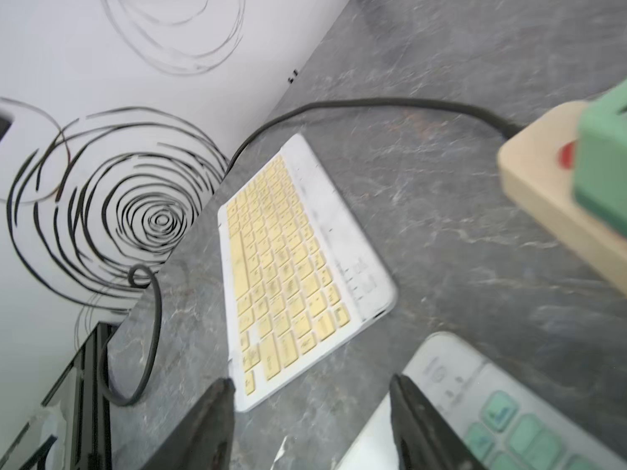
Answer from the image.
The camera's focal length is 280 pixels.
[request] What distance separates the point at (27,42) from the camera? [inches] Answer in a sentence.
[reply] The distance from the camera to the point at (27,42) is 12.8 inches.
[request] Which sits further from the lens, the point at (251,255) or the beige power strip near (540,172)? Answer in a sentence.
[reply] In terms of distance to the camera, between the beige power strip near (540,172) and the point at (251,255) the larger belongs to the point at (251,255).
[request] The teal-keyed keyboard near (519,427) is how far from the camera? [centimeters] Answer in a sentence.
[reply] The camera sees the teal-keyed keyboard near (519,427) at a depth of 11.9 centimeters.
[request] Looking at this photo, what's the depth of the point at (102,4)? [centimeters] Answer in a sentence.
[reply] The camera sees the point at (102,4) at a depth of 35.1 centimeters.
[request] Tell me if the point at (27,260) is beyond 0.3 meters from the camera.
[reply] yes
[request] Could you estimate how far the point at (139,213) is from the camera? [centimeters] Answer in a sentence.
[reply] The camera is separated from the point at (139,213) by 44.7 centimeters.
